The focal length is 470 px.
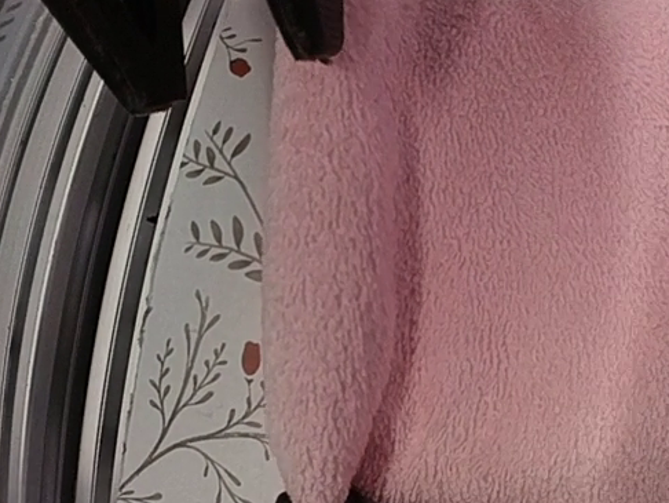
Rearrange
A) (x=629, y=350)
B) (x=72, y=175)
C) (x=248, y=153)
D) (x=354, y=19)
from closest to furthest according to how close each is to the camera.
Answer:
1. (x=629, y=350)
2. (x=354, y=19)
3. (x=248, y=153)
4. (x=72, y=175)

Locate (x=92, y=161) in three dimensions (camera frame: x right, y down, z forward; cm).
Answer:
(-8.9, -3.4, 15.6)

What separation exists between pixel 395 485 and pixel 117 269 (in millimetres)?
124

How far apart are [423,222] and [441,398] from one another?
0.121 ft

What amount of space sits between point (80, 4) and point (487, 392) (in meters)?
0.109

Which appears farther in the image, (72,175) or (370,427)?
(72,175)

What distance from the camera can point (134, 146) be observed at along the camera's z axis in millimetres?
169

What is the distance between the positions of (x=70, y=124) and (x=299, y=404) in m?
0.144

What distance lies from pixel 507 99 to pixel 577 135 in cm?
1.8

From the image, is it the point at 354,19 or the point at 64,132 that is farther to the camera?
the point at 64,132

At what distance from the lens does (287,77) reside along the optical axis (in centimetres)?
9.9

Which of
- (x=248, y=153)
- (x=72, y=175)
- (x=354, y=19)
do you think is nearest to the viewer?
(x=354, y=19)

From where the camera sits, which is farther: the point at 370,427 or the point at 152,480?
the point at 152,480

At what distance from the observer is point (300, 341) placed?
8.7cm

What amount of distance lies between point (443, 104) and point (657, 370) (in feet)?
0.247

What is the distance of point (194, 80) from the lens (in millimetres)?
146

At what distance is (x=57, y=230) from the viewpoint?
0.486ft

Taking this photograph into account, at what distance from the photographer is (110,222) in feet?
0.537

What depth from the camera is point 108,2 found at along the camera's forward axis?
0.241 ft

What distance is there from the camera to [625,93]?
0.304 feet

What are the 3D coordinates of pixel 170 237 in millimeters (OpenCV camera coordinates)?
(-48, -4, 131)

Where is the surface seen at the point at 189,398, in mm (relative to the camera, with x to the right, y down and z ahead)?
(-40, 40, 120)

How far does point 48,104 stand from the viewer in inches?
6.48
